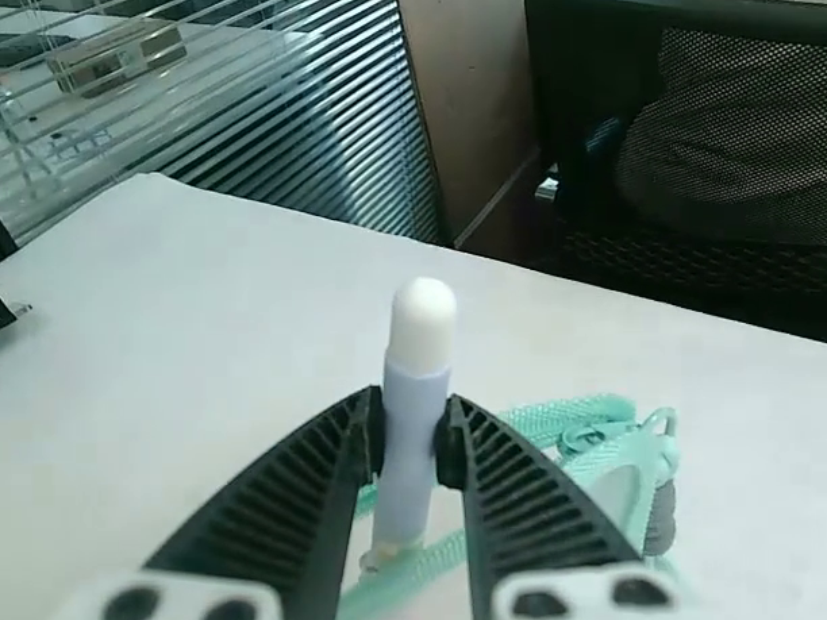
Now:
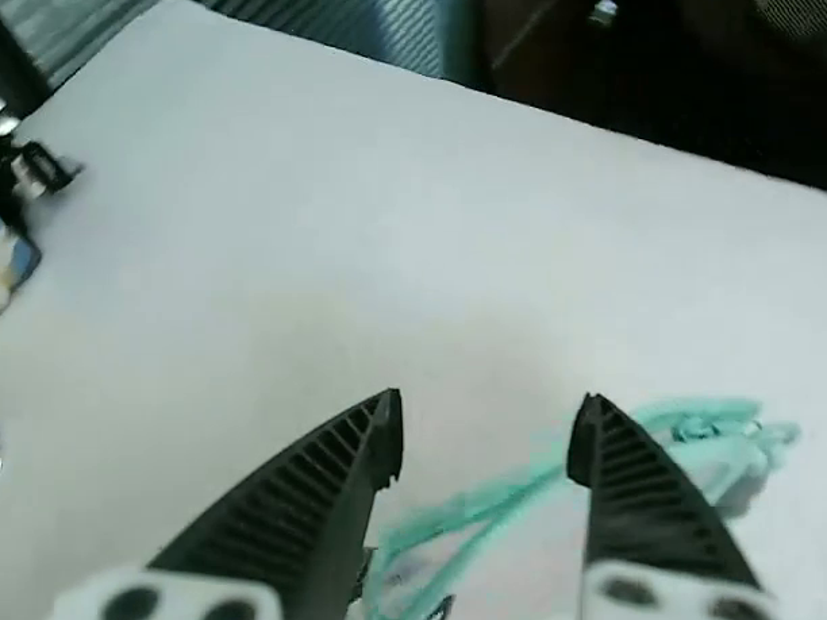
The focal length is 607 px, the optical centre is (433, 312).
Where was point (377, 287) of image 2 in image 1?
hidden
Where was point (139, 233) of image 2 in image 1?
[75, 379]
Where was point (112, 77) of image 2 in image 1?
[76, 239]
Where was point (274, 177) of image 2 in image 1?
[225, 323]
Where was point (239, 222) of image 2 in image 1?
[183, 366]
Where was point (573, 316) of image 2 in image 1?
hidden
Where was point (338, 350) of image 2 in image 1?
hidden
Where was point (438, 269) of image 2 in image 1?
hidden
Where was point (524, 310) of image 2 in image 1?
hidden
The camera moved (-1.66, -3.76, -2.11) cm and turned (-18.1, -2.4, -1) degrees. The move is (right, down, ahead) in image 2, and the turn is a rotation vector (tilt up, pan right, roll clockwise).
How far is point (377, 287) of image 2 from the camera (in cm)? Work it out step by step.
In image 1: hidden, so can't triangulate
Depth by eye: about 43.3 cm
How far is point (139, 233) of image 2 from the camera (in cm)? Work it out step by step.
In image 1: (75, 379)
Lens distortion: small
Corrected for the turn = (75, 379) rotated by (18.1, 2.4, 1) degrees = (104, 180)
Parallax in y = 180 - 233 = -53 px
Pixels from centre = 180 - 312 = -132 px
Depth = (focal length * move down - pixels from centre * move ahead) / parallax = (607 * (-3.76) - (-132) * (-2.11)) / (-53) = (-2282.32 - 278.52) / (-53) = -2560.84 / (-53) = 48.3 cm
